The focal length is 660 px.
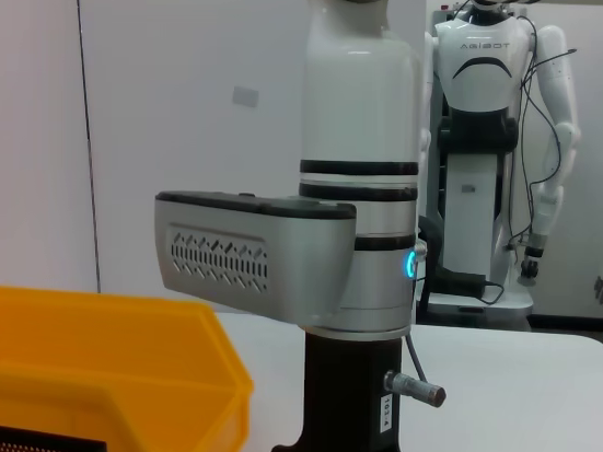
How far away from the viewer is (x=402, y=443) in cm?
52.5

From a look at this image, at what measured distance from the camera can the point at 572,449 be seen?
52.0 centimetres

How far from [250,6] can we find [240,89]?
0.302 feet

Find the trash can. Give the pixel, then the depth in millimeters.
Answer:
(79, 364), 506 millimeters

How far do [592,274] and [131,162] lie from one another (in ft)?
7.738

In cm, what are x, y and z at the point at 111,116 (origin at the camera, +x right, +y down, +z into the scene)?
(-23.0, -13.2, 80.1)

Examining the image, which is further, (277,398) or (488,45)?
(488,45)

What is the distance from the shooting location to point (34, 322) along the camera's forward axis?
1.670 ft

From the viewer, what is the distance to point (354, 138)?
12.43 inches

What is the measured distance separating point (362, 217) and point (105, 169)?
573mm

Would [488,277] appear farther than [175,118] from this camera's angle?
Yes

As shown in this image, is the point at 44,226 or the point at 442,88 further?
the point at 442,88

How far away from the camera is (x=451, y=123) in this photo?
7.697 ft

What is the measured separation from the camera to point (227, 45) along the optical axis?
0.764 m

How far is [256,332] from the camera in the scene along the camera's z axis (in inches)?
29.71

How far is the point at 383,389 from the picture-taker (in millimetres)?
336

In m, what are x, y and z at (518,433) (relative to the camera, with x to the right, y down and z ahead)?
(0.172, 0.166, 0.542)

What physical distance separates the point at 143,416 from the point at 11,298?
13.7cm
